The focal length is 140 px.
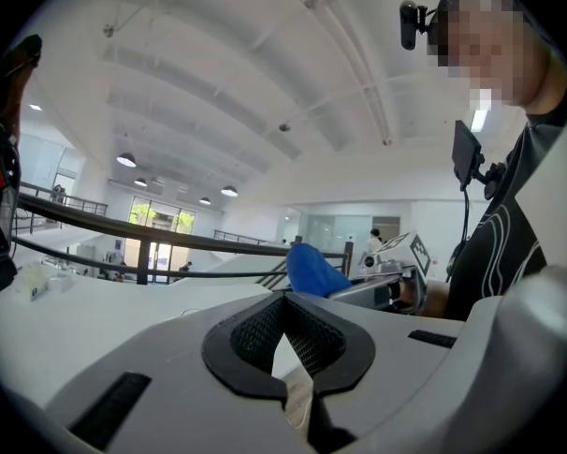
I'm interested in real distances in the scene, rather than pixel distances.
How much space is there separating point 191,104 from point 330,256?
4.228 metres

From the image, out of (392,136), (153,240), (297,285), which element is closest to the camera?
(297,285)

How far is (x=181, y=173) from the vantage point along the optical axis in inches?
184.70

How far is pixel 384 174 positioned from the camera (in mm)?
2475

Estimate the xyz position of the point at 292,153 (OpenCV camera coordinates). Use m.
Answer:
(0.266, -2.167, 3.854)

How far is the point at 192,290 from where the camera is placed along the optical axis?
2.014ft

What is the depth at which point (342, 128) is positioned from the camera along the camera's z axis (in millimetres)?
2577

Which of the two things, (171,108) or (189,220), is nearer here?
(171,108)

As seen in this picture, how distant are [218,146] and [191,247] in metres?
3.983

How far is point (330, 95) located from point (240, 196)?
184.54 inches

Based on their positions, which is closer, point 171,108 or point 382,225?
point 171,108

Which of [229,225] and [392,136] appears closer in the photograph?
[392,136]

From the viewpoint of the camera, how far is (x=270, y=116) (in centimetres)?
268.5

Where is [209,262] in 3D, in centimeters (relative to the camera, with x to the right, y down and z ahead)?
(-312.9, 151.9, 548.8)

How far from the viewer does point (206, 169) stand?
4.551 metres

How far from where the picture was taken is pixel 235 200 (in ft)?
19.215

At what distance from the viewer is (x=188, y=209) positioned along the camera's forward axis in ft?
18.271

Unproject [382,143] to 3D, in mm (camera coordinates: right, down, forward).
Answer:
(2181, -1818, 2479)

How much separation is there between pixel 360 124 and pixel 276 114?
70.77 inches

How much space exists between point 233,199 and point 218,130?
10.614ft

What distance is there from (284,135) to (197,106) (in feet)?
7.230

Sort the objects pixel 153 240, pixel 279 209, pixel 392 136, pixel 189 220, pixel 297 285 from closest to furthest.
pixel 297 285 → pixel 153 240 → pixel 392 136 → pixel 279 209 → pixel 189 220

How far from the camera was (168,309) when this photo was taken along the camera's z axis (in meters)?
0.405
